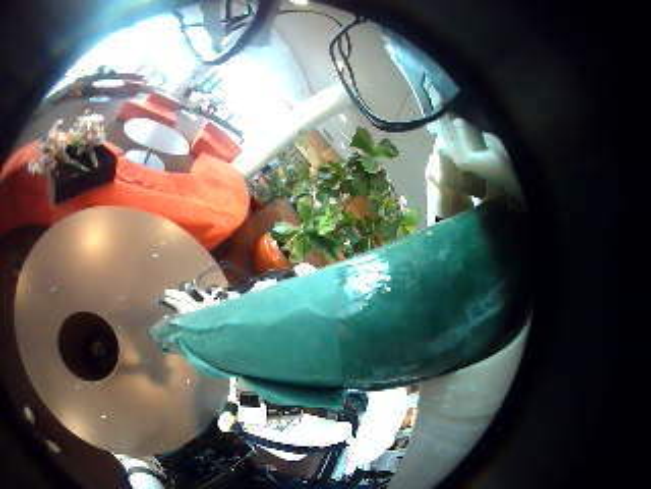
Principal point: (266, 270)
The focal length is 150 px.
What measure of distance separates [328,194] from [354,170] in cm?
65.7

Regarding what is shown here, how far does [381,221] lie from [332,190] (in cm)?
74.0

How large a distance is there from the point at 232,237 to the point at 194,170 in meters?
1.213

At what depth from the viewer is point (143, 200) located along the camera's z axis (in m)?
0.678

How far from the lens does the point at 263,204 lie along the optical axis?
3.133 meters

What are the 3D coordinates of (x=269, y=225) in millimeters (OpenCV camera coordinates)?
(122, -1067, 3406)

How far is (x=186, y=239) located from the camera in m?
0.663

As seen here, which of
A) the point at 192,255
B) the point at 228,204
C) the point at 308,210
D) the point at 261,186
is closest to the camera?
the point at 192,255

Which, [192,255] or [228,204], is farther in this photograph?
[228,204]

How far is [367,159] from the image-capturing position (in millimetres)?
917

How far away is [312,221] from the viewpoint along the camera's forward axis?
3.345 feet

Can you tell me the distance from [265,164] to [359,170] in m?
2.257

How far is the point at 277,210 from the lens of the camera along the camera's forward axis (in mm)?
4270

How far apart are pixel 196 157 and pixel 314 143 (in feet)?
14.131

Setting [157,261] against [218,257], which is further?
[218,257]

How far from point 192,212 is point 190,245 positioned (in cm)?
40.5

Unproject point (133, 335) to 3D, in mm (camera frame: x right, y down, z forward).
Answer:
(-399, 194, 349)

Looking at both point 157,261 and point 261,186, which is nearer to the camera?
point 157,261

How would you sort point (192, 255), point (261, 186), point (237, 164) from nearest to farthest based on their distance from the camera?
point (192, 255) → point (237, 164) → point (261, 186)

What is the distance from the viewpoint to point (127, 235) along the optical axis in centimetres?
44.4

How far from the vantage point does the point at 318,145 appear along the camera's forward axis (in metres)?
4.282

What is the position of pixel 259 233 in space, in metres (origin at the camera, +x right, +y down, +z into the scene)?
(-0.093, -0.734, 2.861)

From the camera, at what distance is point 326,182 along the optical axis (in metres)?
1.701
